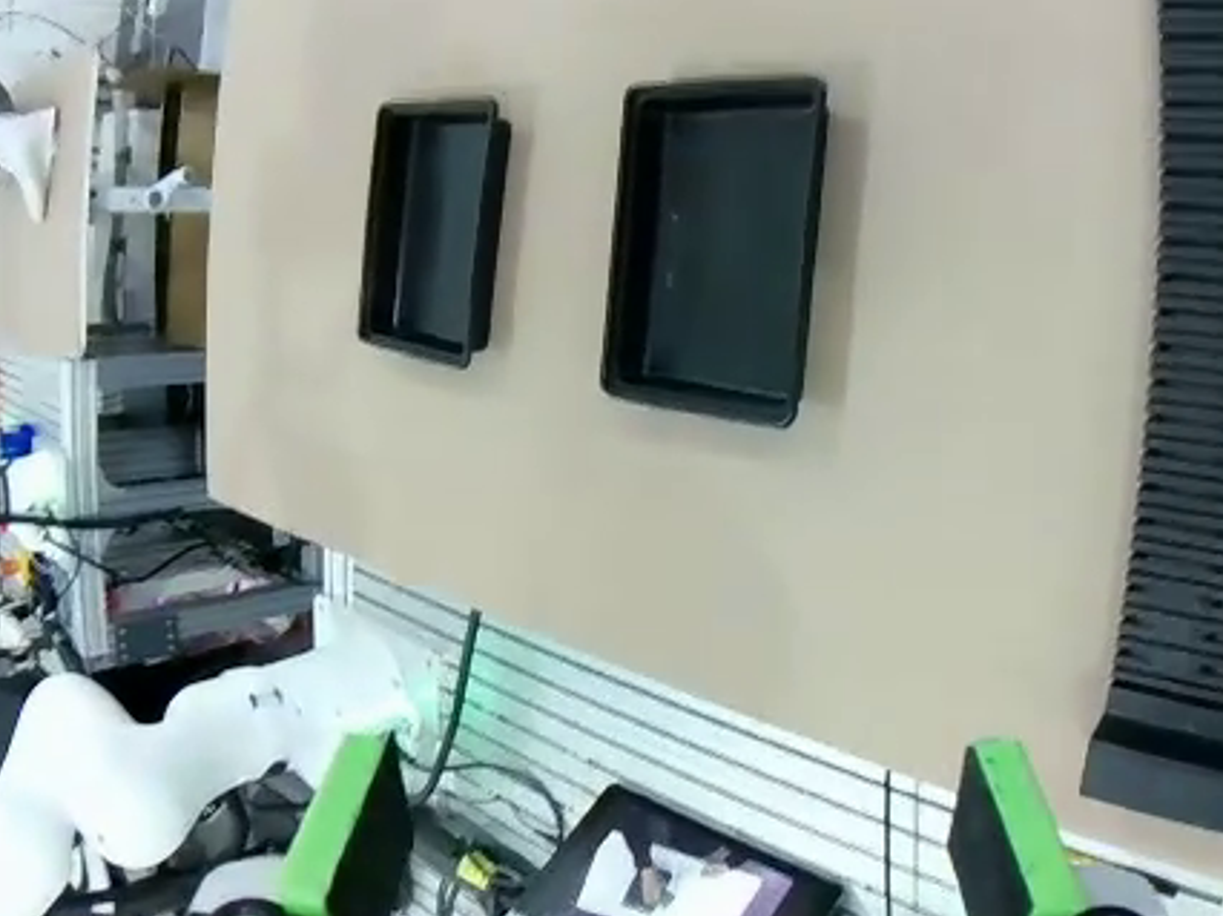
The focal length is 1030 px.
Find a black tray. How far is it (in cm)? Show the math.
Pixel: (719, 182)
Endpoints: (700, 411), (728, 82)
Size in pixels = √((728 - 700)² + (411 - 82)²) = 330 px
True size ≈ 19.1 cm
Distance = focal length × true size / size in pixels = 1030 × 19.1 / 330 = 59.6 cm
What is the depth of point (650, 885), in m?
0.797
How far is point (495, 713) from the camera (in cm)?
99.8
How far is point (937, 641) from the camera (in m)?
0.538
